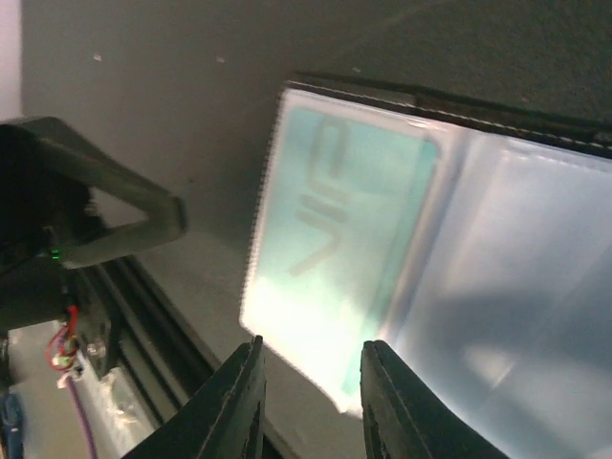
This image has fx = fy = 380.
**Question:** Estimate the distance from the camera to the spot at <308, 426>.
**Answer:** 15 cm

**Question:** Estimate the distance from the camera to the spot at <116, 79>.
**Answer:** 25 cm

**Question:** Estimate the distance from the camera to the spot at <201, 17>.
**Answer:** 18 cm

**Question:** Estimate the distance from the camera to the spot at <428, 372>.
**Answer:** 11 cm

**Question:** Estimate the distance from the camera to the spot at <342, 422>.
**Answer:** 14 cm

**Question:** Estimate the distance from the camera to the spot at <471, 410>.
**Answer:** 10 cm

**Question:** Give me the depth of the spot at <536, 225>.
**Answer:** 9 cm

